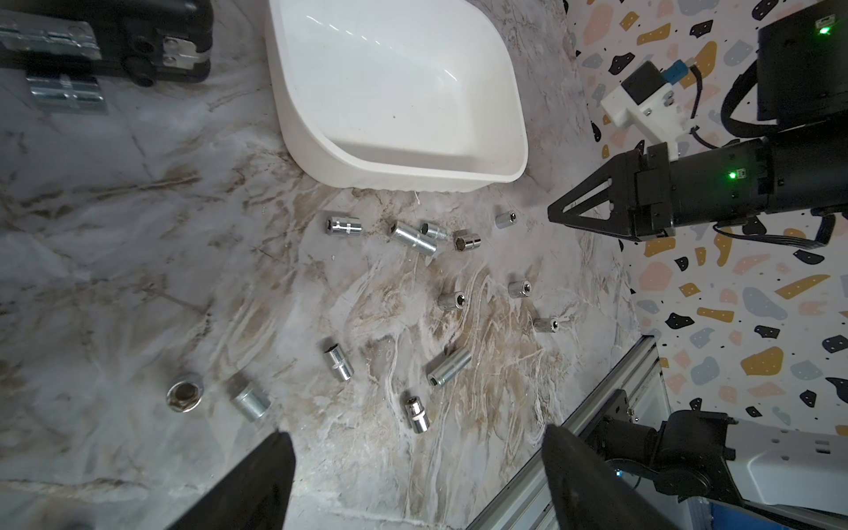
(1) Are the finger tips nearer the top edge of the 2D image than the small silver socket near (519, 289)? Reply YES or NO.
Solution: NO
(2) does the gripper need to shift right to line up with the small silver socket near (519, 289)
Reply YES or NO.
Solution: YES
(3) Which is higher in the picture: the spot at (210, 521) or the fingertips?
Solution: the fingertips
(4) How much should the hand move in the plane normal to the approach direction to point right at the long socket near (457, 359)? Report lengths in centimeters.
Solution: 3.7 cm right, 11.0 cm down
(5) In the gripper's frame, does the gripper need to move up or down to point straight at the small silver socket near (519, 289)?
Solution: down
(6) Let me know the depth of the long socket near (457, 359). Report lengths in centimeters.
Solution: 28.8 cm
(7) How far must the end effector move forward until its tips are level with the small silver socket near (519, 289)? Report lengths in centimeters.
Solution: 25.1 cm
